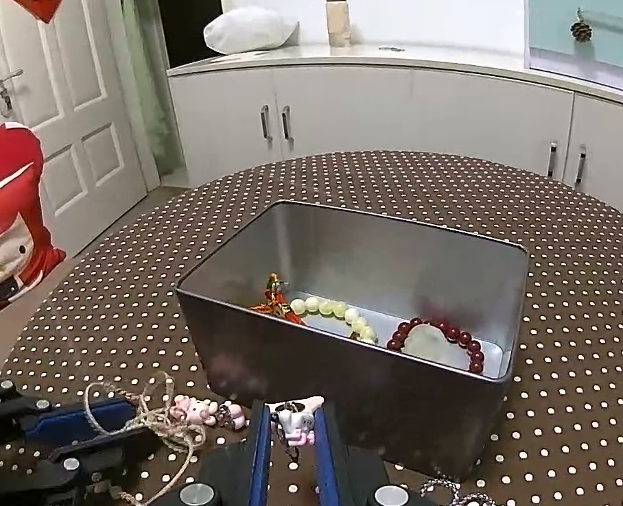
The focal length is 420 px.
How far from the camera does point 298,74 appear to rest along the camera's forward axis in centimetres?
103.1

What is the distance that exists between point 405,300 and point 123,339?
0.176 m

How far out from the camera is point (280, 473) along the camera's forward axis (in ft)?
0.543

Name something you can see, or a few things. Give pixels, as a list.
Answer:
- red bead bracelet [449,337]
- pale bead bracelet [342,312]

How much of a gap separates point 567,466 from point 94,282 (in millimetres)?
342

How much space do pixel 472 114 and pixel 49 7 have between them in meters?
1.799

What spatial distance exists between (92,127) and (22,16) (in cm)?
71.1

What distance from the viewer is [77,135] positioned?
1.754 m

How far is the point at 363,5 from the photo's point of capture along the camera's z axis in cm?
127.3

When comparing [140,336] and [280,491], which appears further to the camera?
[140,336]

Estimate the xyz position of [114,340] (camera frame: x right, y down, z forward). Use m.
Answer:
(-0.126, 0.054, 0.247)

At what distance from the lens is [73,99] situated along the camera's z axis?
1.692m

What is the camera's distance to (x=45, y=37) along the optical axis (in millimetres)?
1435

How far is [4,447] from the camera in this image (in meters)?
0.173

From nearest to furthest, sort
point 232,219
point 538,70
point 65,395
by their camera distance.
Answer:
point 65,395 → point 232,219 → point 538,70

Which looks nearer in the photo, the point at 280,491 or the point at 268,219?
the point at 280,491

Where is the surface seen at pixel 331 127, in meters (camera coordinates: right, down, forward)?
(0.052, -0.326, 1.070)

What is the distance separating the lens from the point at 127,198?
2158 mm
